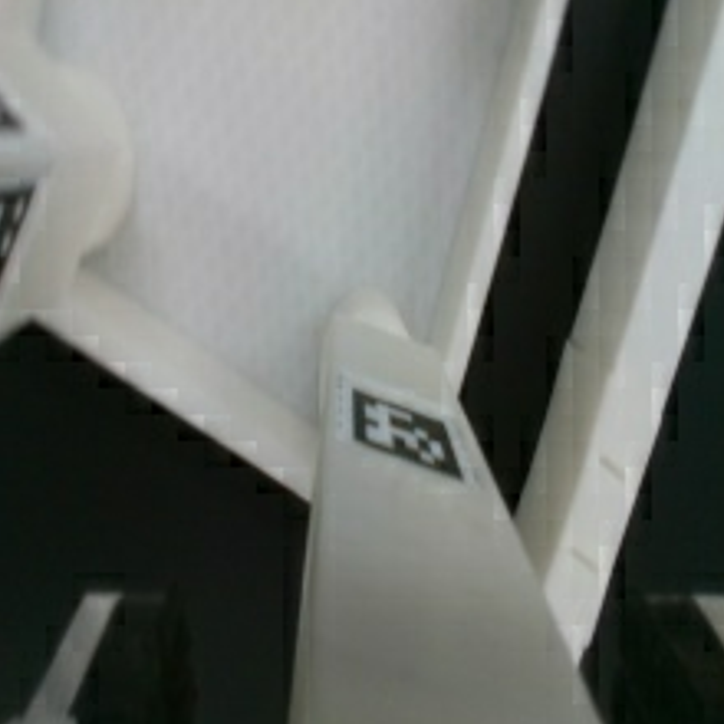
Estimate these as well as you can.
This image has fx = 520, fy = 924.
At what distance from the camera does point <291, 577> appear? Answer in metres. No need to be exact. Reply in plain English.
Depth: 0.20 meters.
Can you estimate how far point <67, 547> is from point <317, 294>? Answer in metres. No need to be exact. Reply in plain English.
Estimated: 0.10 meters.
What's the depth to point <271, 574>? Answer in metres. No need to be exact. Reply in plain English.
Somewhere near 0.20 meters.
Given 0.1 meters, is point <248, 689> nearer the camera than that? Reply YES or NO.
NO.
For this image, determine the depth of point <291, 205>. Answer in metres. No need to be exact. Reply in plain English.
The depth is 0.18 meters.
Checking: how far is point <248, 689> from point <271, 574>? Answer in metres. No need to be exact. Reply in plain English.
Roughly 0.03 meters.
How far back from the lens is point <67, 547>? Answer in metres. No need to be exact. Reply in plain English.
Roughly 0.19 meters.
